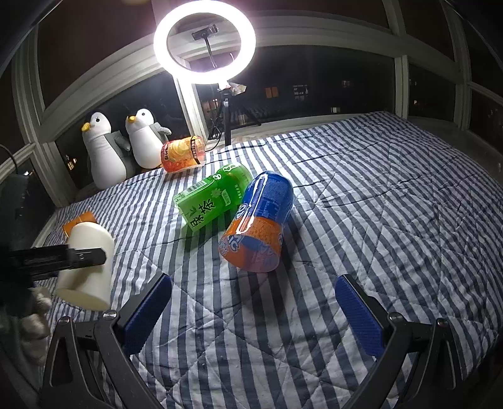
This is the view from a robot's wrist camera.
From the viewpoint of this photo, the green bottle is 269mm away.
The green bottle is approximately 59mm in width.
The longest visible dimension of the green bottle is 118mm.
